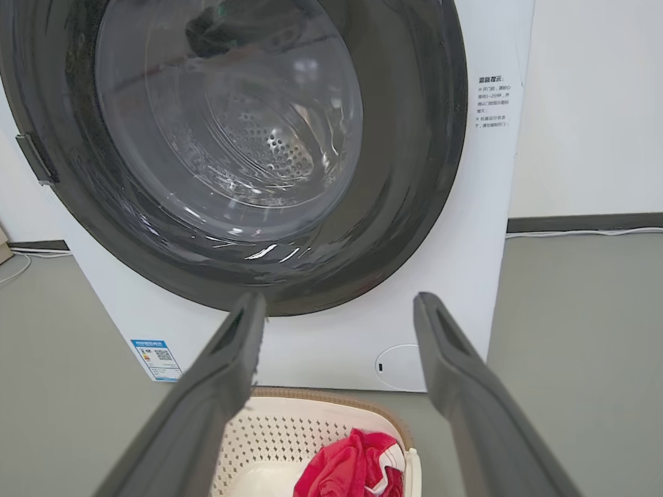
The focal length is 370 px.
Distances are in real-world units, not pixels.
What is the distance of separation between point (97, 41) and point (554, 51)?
77.2cm

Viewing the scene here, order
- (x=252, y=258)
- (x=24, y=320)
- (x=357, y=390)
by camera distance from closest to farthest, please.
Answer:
(x=252, y=258) < (x=357, y=390) < (x=24, y=320)

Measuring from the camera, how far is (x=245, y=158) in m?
0.459

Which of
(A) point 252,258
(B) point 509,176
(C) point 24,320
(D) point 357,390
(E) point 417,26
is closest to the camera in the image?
(E) point 417,26

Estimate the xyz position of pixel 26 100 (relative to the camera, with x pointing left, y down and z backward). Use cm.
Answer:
(33.5, -16.2, -38.8)

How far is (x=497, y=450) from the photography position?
0.204ft

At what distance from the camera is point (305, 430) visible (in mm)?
511

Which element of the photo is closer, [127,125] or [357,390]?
[127,125]

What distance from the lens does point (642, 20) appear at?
637mm

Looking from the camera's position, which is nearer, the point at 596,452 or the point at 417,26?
the point at 417,26

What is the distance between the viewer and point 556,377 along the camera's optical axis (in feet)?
2.034

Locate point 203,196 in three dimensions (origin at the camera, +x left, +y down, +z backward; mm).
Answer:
(168, -68, -481)

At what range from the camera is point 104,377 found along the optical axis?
768mm

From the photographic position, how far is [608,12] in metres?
0.640

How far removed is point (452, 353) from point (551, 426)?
614mm

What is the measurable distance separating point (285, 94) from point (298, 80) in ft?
0.078

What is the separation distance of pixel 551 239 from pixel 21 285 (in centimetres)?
156.1

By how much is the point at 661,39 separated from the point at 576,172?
0.290 meters

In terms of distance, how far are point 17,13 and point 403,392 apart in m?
0.698

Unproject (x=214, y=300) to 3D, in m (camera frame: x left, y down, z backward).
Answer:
(0.162, 0.072, -0.511)

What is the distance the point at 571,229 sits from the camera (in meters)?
0.912

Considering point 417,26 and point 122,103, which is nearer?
point 417,26

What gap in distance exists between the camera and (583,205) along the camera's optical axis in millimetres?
874
